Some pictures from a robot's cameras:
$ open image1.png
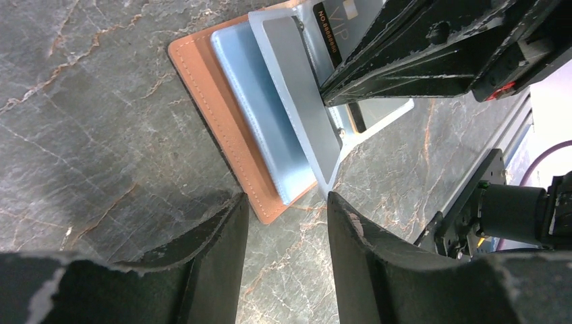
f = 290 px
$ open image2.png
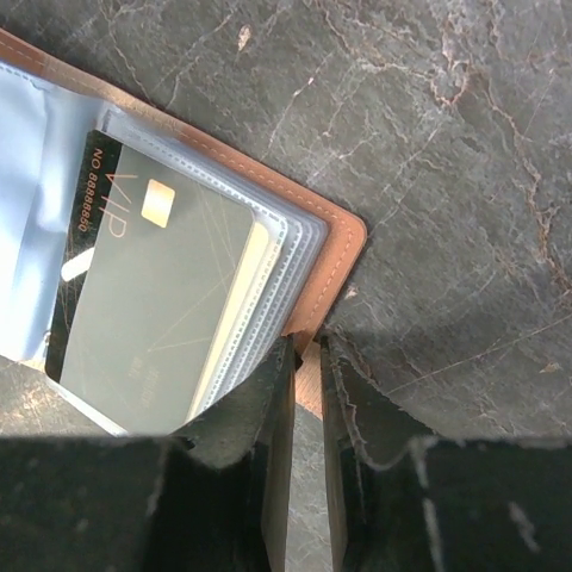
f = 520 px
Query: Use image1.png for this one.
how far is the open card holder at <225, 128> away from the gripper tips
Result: ~4.7 cm.
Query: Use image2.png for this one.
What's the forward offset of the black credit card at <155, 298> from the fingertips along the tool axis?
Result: ~0.7 cm.
